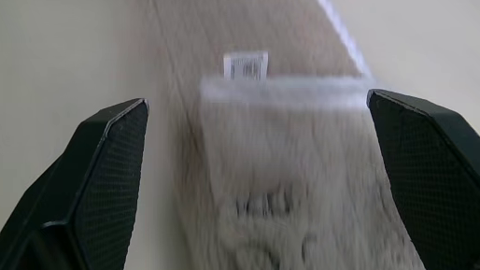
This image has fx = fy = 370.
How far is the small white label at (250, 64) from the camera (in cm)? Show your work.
Physical size ≈ 2.0 cm
Endpoints: (223, 64), (267, 64)
Size in the image = 267 - 223 = 44 px
Depth = focal length × physical size / size in the image = 370 × 2.0 / 44 = 16.8 cm
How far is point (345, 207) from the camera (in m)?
0.114
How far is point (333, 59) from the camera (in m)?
0.184
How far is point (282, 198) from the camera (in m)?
0.113
